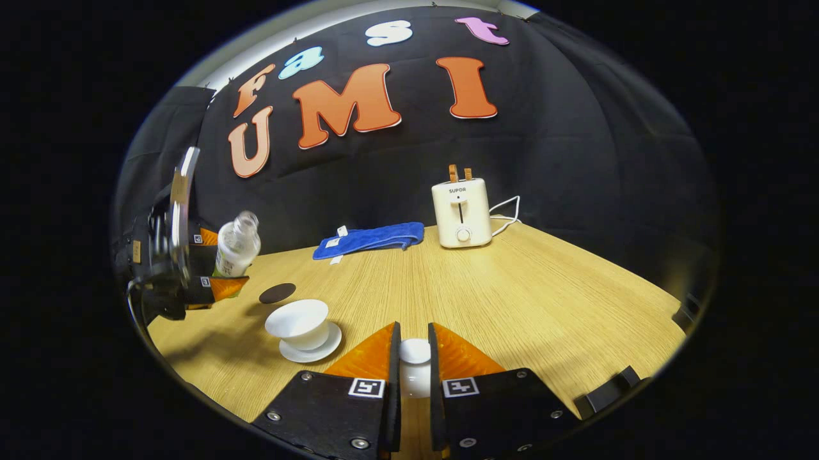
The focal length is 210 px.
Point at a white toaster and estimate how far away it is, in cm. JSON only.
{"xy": [459, 195], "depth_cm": 42.5}
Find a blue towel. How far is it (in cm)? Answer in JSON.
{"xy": [399, 235], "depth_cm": 60.6}
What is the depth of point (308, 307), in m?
0.217
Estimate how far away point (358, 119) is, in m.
0.587
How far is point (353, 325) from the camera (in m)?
0.246
